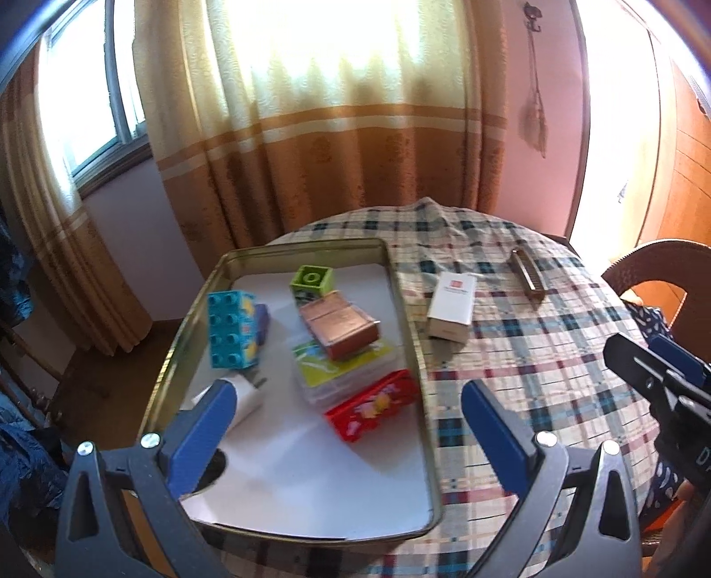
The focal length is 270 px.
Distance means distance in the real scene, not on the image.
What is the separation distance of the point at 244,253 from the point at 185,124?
0.500 metres

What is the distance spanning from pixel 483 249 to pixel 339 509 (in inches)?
14.07

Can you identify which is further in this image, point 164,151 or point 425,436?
point 164,151

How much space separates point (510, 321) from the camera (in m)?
0.250

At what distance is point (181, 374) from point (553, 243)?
51.4cm

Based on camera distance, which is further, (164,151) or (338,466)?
(164,151)

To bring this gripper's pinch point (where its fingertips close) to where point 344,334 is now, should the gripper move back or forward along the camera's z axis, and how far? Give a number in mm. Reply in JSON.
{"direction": "forward", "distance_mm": 57}

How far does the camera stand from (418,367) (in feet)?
0.557

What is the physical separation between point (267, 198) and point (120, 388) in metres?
1.104

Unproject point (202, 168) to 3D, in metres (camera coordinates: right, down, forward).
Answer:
(-0.373, -0.349, 0.561)

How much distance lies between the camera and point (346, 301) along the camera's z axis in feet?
0.744

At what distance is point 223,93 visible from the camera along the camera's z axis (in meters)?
0.463

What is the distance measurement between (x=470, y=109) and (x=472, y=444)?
680mm

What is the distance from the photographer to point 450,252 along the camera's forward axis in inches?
13.84

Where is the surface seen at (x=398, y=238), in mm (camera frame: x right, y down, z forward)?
(75, -97, 391)

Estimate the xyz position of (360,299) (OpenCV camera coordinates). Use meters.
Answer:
(0.013, -0.005, 0.284)

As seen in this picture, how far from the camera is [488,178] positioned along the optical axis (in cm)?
58.1

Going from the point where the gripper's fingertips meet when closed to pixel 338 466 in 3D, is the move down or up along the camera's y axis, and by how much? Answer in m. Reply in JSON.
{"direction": "down", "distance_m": 0.076}

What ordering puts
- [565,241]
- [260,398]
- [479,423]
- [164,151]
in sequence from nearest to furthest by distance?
[479,423] → [260,398] → [164,151] → [565,241]

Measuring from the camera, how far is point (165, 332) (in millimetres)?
1115

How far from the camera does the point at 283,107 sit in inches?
20.06

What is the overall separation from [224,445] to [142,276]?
1144mm

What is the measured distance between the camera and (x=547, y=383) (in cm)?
18.9

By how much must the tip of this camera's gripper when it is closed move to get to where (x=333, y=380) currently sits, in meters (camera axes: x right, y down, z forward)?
(-0.010, 0.020, 0.059)

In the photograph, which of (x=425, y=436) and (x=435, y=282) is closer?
(x=425, y=436)

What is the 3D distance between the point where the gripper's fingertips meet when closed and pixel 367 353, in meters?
0.074

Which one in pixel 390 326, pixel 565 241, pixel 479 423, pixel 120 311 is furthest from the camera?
pixel 120 311
